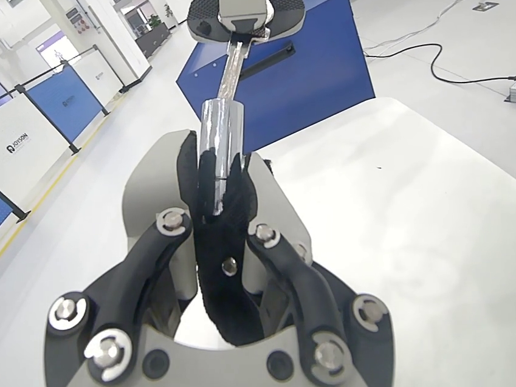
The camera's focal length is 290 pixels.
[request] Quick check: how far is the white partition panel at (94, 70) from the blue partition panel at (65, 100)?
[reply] 1304 mm
